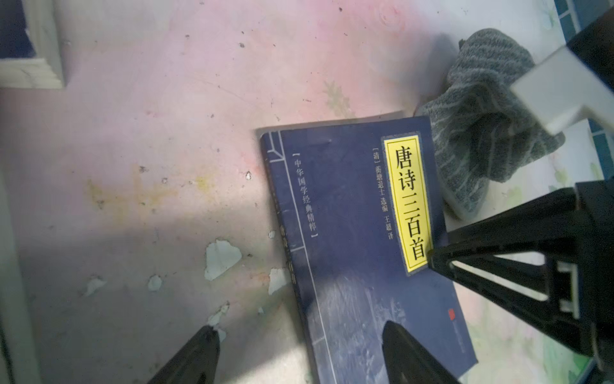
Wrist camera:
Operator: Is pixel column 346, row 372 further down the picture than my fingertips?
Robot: Yes.
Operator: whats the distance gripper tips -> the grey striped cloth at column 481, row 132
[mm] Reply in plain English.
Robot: About 212 mm from the grey striped cloth at column 481, row 132.
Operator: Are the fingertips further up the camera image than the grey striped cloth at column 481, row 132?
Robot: No.
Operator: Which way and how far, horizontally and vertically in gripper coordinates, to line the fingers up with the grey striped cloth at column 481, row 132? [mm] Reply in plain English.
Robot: The alignment correction needed for the grey striped cloth at column 481, row 132 in the gripper's own frame is 158 mm right and 56 mm up.
